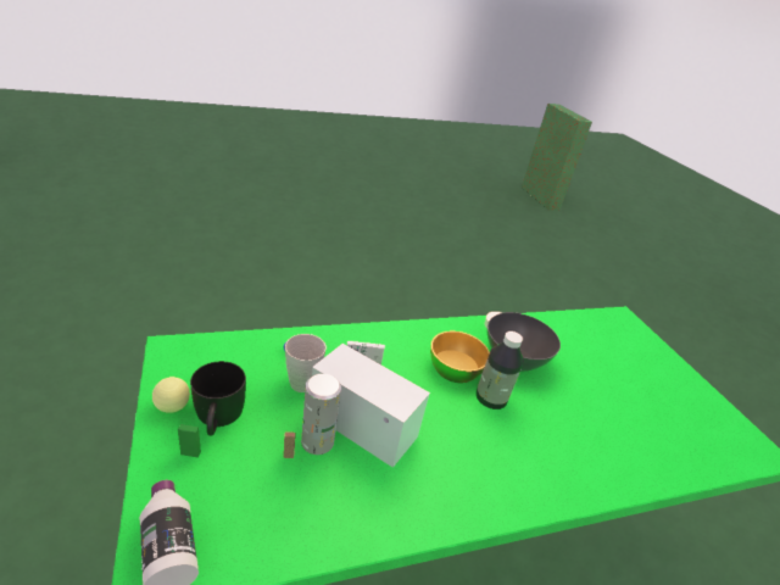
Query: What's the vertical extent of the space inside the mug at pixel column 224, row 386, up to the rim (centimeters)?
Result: 6.9
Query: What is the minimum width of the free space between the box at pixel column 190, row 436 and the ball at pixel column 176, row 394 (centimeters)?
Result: 6.5
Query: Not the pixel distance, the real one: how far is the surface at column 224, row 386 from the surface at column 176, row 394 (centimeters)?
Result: 8.9
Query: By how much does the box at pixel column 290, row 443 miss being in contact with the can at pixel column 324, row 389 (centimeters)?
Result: 1.6
